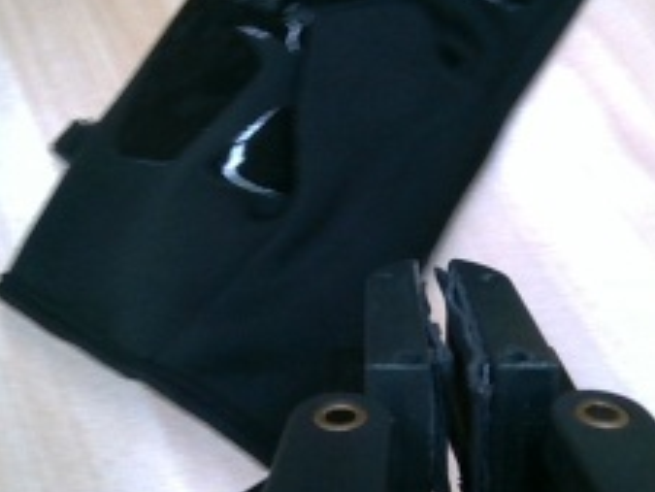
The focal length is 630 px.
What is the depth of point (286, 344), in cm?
14.6
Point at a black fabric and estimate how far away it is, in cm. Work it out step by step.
Pixel: (275, 161)
Edge pixels: (166, 35), (449, 209)
Apparent size = sqrt((449 - 166)^2 + (209 - 35)^2) = 332 px
Physical size ≈ 8.9 cm
Distance = focal length * physical size / apparent size = 630 * 8.9 / 332 = 16.9 cm
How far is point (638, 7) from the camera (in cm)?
19.0
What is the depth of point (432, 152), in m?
0.162
